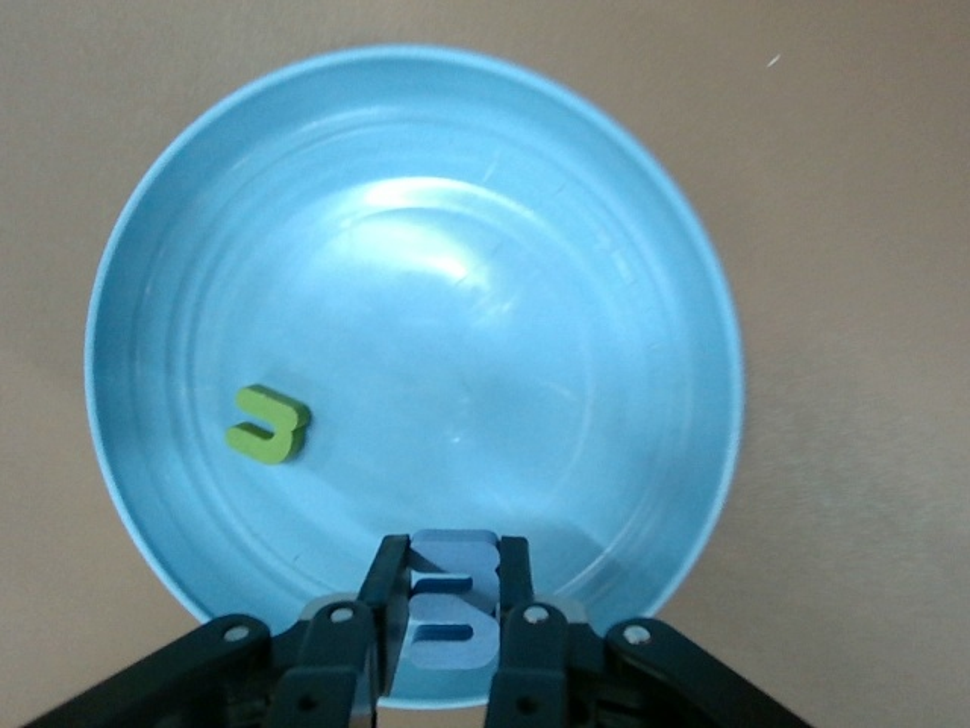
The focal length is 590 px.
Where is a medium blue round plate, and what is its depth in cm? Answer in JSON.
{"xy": [455, 199], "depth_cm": 18.2}
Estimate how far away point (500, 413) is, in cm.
19.2
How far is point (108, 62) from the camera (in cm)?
19.2
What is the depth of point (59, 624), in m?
0.22
